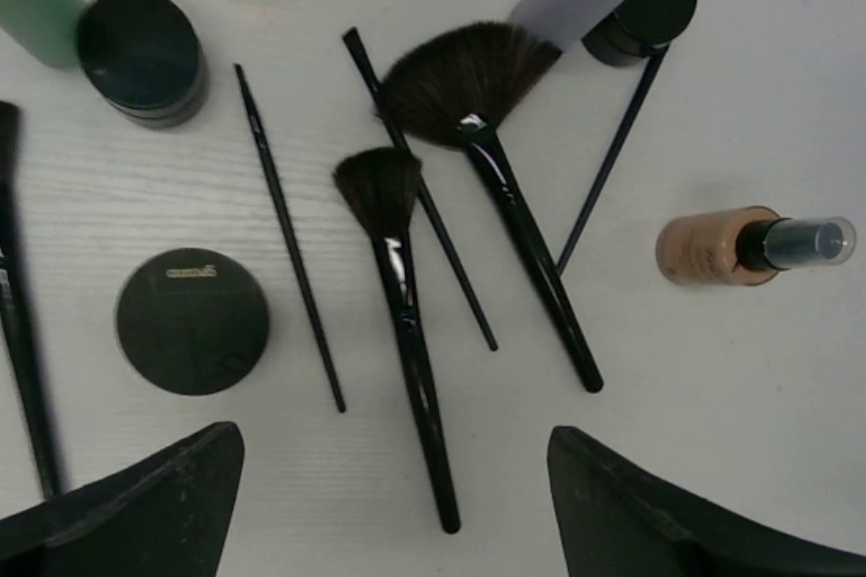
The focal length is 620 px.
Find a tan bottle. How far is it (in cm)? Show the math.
Position in the image: (730, 245)
Edges: (656, 246), (854, 246)
Size in the image = 854 - 656 = 198 px
Physical size ≈ 9.3 cm
Depth = focal length · physical size / size in the image = 620 · 9.3 / 198 = 29.1 cm
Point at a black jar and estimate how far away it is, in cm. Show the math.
Position in the image: (143, 52)
Edges: (91, 84), (195, 32)
Size in the image = √((195 - 91)² + (84 - 32)²) = 116 px
Physical size ≈ 4.4 cm
Depth = focal length · physical size / size in the image = 620 · 4.4 / 116 = 23.5 cm
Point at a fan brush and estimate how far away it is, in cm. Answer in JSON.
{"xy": [474, 113], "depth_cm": 28.2}
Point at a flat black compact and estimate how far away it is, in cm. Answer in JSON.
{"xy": [192, 320], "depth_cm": 25.2}
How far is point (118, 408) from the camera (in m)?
0.276
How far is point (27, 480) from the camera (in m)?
0.272
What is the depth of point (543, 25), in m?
0.258
